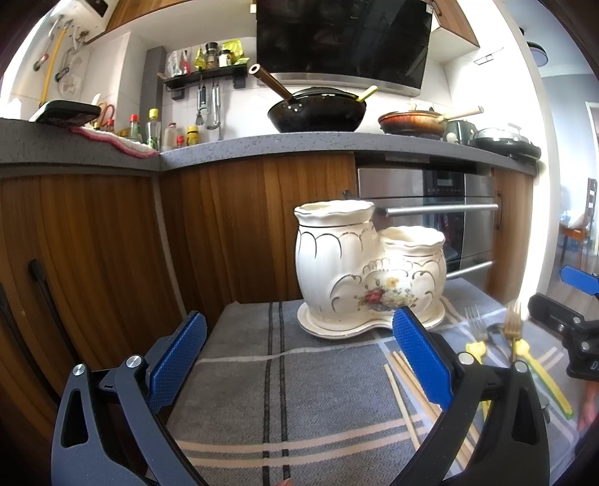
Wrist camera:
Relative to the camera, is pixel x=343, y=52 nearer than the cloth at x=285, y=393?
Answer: no
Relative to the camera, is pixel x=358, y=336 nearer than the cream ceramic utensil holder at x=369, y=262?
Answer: no
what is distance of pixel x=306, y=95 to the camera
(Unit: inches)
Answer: I'd estimate 23.4in.
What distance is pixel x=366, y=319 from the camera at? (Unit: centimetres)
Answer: Depth: 24.5cm.
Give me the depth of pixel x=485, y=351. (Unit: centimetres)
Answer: I'd say 17.1cm.
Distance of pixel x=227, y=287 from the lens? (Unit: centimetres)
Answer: Roughly 53.9cm from the viewpoint.
